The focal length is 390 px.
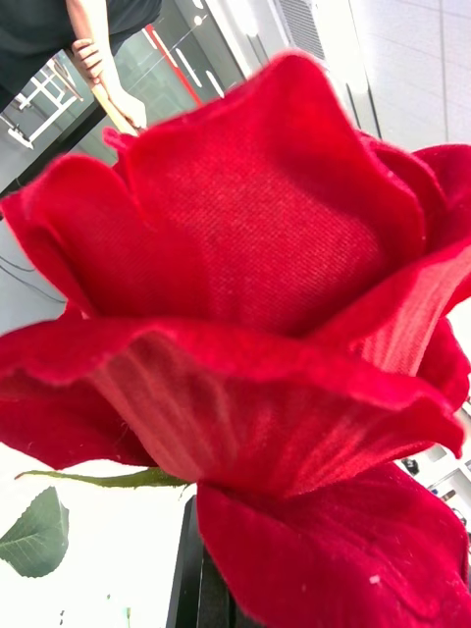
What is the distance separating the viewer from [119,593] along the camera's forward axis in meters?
0.467

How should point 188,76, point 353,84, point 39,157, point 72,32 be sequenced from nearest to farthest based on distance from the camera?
point 72,32 → point 39,157 → point 353,84 → point 188,76

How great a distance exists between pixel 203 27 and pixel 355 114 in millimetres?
2777

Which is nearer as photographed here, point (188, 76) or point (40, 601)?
point (40, 601)

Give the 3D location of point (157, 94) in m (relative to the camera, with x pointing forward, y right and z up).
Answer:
(5.548, -1.100, 3.196)

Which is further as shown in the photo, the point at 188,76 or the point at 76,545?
the point at 188,76

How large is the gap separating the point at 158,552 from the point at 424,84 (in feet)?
11.391

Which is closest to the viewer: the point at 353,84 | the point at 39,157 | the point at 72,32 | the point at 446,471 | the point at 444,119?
the point at 72,32

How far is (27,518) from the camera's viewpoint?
403mm

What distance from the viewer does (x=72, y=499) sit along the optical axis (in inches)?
19.78

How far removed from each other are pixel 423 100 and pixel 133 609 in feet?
11.969

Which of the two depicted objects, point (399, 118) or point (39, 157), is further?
point (399, 118)

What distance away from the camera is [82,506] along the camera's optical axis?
51.0 cm

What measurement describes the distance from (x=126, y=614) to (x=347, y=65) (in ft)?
13.725

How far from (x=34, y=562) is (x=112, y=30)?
1474 mm

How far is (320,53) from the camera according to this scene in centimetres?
364.8

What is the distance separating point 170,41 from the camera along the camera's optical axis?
5.289 m

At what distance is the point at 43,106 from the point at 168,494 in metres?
4.451

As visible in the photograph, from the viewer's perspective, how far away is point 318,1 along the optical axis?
315.2 cm

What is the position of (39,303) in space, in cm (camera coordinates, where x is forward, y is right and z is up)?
(222.8, -112.5, 6.1)

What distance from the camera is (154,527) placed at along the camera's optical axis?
0.599 m

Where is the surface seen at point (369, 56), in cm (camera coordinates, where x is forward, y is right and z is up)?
(314.4, 112.5, 213.4)

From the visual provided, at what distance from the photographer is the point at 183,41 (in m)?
5.340
